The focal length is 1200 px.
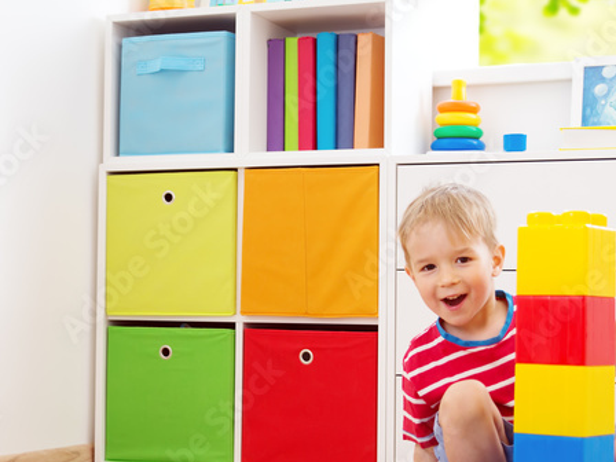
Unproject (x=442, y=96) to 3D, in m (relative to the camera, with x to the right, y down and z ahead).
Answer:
(0.33, -0.33, 2.98)

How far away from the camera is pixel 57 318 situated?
2.66m

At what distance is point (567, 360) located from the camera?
1.50 m

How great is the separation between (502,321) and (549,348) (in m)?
0.30

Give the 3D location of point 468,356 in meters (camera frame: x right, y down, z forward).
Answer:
(0.24, 0.19, 1.79)

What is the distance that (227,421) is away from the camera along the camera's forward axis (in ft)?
8.60

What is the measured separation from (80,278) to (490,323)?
123cm

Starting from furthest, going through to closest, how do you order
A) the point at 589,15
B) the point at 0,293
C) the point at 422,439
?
the point at 589,15
the point at 0,293
the point at 422,439

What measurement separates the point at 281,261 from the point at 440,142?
44 centimetres

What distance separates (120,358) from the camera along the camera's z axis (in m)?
2.72

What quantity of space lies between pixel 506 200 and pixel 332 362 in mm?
505

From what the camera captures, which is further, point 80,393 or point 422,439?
point 80,393

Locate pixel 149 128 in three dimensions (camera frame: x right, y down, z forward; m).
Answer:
(-0.37, -0.24, 2.78)

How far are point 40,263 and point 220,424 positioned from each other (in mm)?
532

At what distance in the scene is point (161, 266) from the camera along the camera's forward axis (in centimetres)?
271

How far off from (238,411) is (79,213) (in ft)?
1.93

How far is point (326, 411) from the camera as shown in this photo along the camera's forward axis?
2555 mm

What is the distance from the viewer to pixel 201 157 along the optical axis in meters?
2.70

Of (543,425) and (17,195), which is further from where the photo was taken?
(17,195)

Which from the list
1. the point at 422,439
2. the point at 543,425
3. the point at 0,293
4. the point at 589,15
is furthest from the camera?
the point at 589,15

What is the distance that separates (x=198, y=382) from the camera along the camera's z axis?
2650 millimetres

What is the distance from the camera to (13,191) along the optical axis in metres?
2.53

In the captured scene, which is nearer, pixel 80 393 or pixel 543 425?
pixel 543 425
